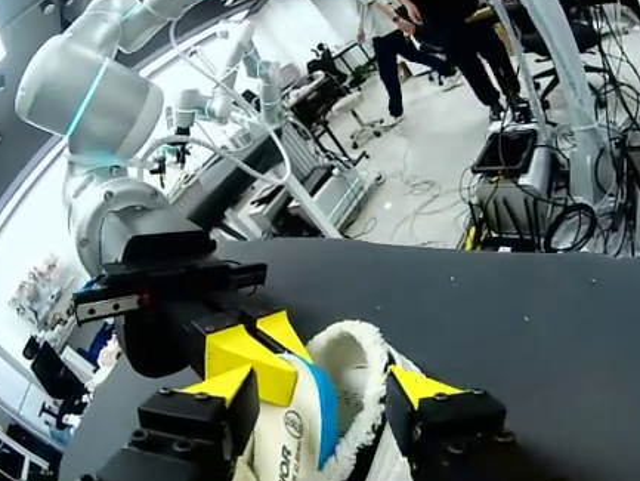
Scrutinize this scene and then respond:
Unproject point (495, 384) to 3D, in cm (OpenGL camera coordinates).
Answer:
(8.7, -7.0, -12.4)

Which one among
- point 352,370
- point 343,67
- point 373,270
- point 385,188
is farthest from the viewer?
point 343,67

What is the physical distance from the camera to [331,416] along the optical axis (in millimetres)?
105

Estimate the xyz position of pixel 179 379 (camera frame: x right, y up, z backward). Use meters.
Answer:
(-0.164, -0.159, -0.311)

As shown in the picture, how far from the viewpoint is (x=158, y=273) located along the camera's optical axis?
0.156 metres

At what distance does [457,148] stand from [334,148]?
1024mm

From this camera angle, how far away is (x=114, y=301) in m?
0.139

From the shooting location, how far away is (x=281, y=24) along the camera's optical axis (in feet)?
15.285

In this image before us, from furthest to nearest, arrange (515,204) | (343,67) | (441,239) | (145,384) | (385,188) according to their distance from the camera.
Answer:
(343,67) → (385,188) → (441,239) → (515,204) → (145,384)

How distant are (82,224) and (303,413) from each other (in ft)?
0.734

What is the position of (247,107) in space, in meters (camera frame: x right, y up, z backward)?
(-0.454, 0.842, -1.809)

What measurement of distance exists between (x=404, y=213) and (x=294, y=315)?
1.480m

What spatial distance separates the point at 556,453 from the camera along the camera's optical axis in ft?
0.261

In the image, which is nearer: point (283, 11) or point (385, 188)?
point (385, 188)

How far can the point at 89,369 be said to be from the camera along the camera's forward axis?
2.706 m

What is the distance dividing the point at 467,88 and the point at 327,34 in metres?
3.578

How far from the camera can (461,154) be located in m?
1.715

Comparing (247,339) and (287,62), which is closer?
(247,339)

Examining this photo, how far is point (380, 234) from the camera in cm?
165.3

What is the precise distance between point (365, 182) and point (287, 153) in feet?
1.769

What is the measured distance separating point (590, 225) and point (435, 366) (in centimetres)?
91.6

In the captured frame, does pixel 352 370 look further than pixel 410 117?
No

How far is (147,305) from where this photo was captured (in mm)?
153
